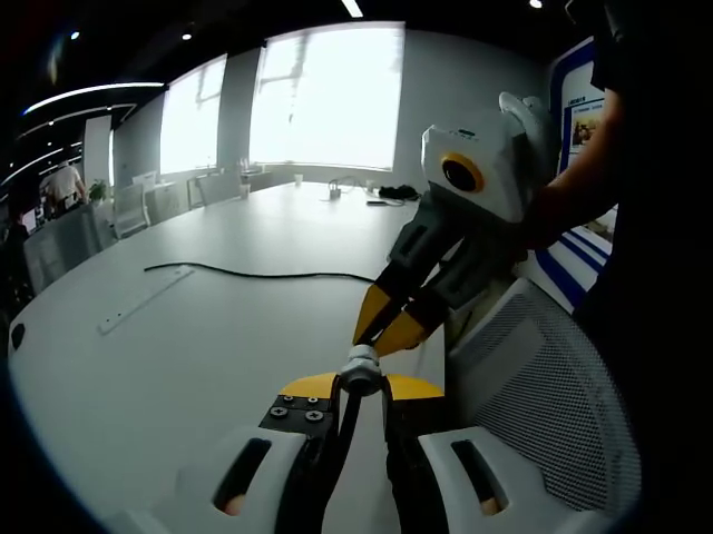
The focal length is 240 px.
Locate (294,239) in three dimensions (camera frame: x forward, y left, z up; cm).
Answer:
(70.0, 20.6, 9.3)

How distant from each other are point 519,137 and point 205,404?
376 millimetres

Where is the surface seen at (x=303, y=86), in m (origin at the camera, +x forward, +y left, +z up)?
(2.075, 0.679, 2.148)

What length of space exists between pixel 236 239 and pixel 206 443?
62.0cm

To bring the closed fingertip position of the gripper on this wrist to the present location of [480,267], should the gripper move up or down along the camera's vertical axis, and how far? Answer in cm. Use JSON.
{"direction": "up", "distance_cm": 6.0}

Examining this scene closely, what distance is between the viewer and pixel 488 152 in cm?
9.0

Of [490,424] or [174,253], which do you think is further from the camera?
[174,253]

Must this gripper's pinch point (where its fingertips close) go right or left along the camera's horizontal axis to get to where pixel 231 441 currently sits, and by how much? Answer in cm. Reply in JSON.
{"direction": "left", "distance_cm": 4.3}

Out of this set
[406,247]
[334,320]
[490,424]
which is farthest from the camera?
[334,320]

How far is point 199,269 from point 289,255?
9.46 inches

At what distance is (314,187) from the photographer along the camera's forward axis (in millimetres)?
1737

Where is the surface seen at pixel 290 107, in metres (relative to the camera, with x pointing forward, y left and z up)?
(2.234, 0.853, 1.944)

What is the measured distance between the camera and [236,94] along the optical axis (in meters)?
2.252

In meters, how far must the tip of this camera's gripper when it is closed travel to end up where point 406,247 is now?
0.098

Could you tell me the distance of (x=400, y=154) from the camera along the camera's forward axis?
2.098m

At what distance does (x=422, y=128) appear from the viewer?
1912mm

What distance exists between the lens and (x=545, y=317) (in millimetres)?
198

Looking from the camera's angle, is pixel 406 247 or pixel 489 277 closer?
pixel 489 277

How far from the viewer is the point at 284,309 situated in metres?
0.397

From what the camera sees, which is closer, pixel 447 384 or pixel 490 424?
pixel 490 424

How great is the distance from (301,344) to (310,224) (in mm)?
608

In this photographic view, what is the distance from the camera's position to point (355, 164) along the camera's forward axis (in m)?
2.355

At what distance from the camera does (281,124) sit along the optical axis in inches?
92.78

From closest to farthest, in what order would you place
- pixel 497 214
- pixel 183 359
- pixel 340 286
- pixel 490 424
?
1. pixel 497 214
2. pixel 490 424
3. pixel 183 359
4. pixel 340 286

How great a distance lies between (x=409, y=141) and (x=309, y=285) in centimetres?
207.6

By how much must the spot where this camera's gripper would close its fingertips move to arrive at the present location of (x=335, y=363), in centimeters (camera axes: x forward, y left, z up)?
(19.0, 3.9, -7.0)

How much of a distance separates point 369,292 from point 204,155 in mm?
4010
